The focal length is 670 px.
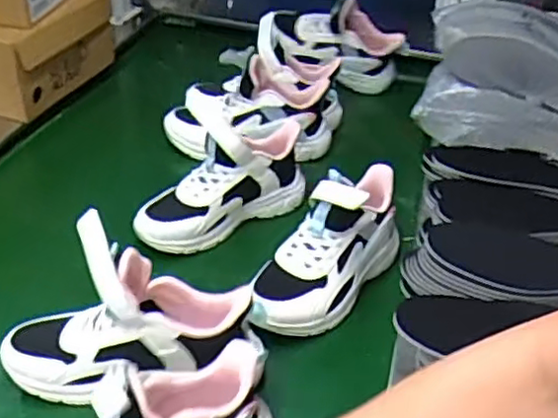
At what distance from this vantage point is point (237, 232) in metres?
0.820

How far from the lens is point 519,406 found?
34.4 centimetres

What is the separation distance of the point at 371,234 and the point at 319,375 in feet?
0.557

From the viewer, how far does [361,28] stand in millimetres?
1121

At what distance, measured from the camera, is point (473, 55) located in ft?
2.950

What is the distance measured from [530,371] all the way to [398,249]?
0.427m

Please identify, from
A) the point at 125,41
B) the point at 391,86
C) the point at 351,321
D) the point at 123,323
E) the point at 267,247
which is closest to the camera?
the point at 123,323

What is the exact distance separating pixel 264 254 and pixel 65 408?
318mm

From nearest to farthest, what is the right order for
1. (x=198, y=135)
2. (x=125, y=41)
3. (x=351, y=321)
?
(x=351, y=321) < (x=198, y=135) < (x=125, y=41)

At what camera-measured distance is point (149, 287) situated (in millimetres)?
588

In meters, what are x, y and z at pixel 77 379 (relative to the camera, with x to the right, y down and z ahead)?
(-0.176, 0.149, 0.573)

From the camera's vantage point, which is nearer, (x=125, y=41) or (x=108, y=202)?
(x=108, y=202)

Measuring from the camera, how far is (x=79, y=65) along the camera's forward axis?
3.470 ft

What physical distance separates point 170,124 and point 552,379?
731 millimetres

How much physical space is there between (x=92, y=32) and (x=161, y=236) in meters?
0.499

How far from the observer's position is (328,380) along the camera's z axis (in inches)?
25.15

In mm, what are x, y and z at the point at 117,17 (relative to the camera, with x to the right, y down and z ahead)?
(-308, -363, 1305)

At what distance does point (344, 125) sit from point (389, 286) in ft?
1.304

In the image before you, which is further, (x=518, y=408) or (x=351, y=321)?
(x=351, y=321)

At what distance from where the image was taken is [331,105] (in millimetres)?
966

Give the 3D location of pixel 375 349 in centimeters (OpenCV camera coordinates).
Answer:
(9.7, 14.2, 66.2)

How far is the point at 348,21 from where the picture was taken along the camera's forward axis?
43.30 inches

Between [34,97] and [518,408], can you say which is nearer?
[518,408]
